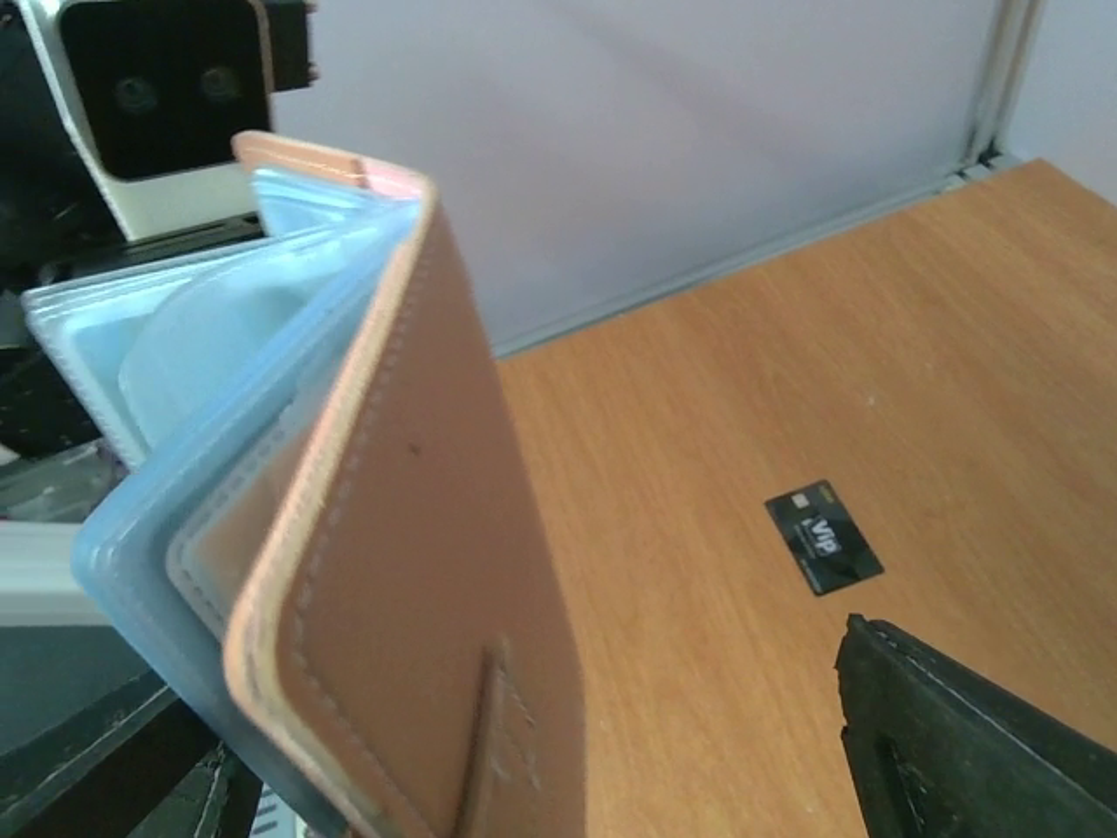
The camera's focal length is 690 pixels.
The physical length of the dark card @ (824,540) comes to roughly 7.9 centimeters.
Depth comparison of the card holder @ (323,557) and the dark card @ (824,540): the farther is the dark card.
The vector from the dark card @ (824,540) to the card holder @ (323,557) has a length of 50.1 centimeters.
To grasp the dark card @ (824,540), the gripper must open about 5.2 centimeters.
